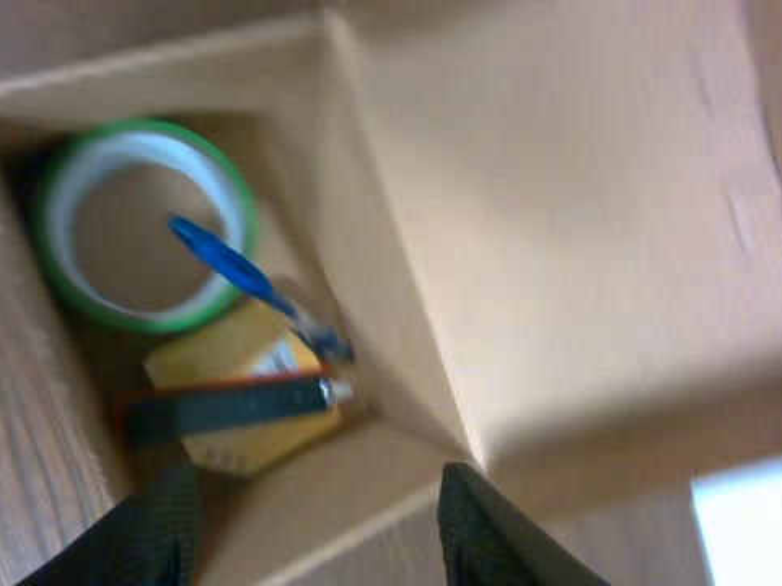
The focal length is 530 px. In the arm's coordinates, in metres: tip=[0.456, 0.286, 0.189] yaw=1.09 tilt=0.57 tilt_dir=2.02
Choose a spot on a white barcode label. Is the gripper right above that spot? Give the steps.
White barcode label: at (276, 363)
Spot straight below the gripper: (190, 367)
Offset right in the picture ≈ 0.042 m
Offset up in the picture ≈ 0.001 m
Picture right, in the arm's axes = (cos(yaw), sin(yaw)) = (cos(1.09), sin(1.09)) = (0.462, 0.887)
Picture up, in the arm's axes = (-sin(yaw), cos(yaw)) = (-0.887, 0.462)
Move = offset right × picture right + offset up × picture up = 0.042 × (0.462, 0.887) + 0.001 × (-0.887, 0.462) = (0.019, 0.038) m
Goal = tip + move = (0.456, 0.286) + (0.019, 0.038) = (0.475, 0.324) m
Distance to move = √(0.019² + 0.038²) = 0.042 m
Lined up (within 0.02 m)? 0.042 ≥ 0.02, so no
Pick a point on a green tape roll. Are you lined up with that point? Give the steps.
Green tape roll: at (131, 144)
Spot straight below the gripper: (190, 367)
Offset right in the picture ≈ -0.031 m
Offset up in the picture ≈ 0.102 m
Picture right, in the arm's axes = (cos(yaw), sin(yaw)) = (cos(1.09), sin(1.09)) = (0.462, 0.887)
Picture up, in the arm's axes = (-sin(yaw), cos(yaw)) = (-0.887, 0.462)
Move = offset right × picture right + offset up × picture up = -0.031 × (0.462, 0.887) + 0.102 × (-0.887, 0.462) = (-0.105, 0.020) m
Goal = tip + move = (0.456, 0.286) + (-0.105, 0.020) = (0.351, 0.306) m
Distance to move = √((-0.105)² + 0.020²) = 0.107 m
Lined up (within 0.02 m)? 0.107 ≥ 0.02, so no
